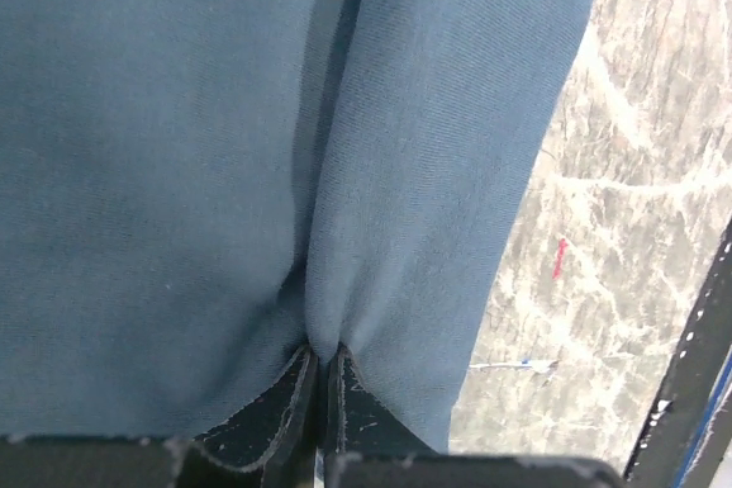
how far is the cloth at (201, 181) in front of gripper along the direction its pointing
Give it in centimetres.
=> 1.3 centimetres
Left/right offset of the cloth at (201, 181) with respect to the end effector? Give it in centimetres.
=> left: 2.9 centimetres
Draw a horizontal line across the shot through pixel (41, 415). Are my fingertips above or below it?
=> above
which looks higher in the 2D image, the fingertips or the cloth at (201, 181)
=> the cloth at (201, 181)
